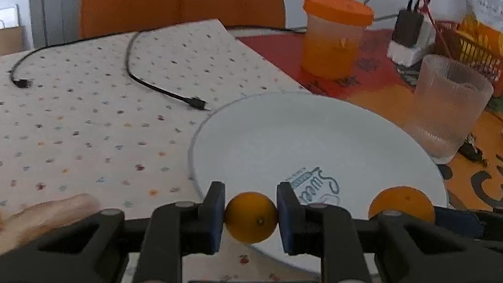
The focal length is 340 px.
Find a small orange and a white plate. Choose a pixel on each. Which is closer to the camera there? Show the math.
Small orange: pixel (250, 218), depth ≈ 12.9 cm
White plate: pixel (338, 151), depth ≈ 30.5 cm
Compare the depths: 12.9 < 30.5
Answer: small orange
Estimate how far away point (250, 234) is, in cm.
12.9
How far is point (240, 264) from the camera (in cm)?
20.4
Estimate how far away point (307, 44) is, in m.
0.470
